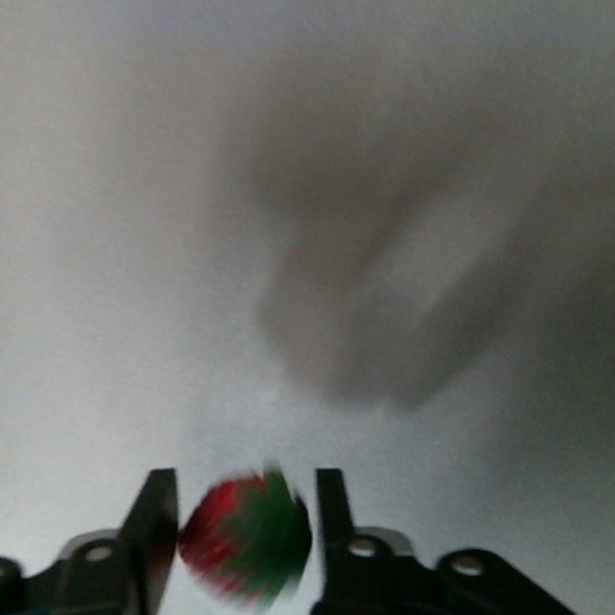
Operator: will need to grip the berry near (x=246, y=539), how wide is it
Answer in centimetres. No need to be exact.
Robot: 3 centimetres
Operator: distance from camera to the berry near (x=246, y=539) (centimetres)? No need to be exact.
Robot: 14 centimetres
